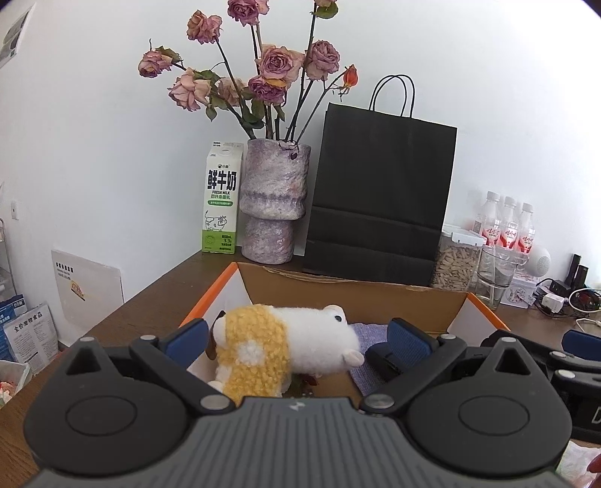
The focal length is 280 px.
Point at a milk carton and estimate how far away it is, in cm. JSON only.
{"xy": [224, 161], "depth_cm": 52.9}
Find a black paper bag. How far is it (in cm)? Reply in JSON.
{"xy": [385, 170], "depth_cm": 48.3}
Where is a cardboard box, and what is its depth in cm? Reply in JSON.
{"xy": [435, 311], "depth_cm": 35.3}
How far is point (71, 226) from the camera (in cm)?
74.6
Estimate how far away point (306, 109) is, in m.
0.544
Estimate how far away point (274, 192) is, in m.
0.503
